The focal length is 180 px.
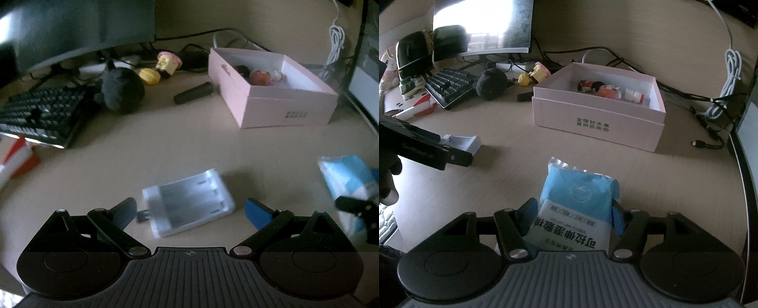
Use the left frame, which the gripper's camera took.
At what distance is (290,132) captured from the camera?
0.804ft

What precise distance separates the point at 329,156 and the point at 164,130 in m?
0.258

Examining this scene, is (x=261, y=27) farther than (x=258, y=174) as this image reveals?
Yes

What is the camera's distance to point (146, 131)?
0.243 m

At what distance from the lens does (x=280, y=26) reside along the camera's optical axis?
327 millimetres

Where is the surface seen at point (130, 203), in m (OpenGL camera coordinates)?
(-0.043, -0.033, -0.119)

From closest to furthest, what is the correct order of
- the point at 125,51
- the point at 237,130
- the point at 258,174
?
1. the point at 258,174
2. the point at 237,130
3. the point at 125,51

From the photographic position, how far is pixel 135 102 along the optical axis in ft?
0.830

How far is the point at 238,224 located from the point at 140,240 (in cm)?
9.4

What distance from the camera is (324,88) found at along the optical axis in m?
0.247

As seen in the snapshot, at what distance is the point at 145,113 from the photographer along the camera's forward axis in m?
0.272

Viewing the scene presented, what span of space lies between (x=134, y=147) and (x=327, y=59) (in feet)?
1.888

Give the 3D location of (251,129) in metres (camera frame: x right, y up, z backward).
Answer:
(0.090, 0.041, -0.247)

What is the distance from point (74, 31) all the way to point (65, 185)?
1.120 ft

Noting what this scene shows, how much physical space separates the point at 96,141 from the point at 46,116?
0.120m

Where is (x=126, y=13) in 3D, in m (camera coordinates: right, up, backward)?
(-0.124, 0.282, -0.244)

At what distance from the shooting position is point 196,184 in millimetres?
172

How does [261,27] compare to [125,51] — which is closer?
[261,27]

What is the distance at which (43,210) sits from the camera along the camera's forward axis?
0.157m

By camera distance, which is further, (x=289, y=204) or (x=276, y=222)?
(x=289, y=204)

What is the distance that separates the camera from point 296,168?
0.201 meters

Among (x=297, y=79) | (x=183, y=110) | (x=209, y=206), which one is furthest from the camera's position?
(x=297, y=79)

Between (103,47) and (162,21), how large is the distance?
0.570ft
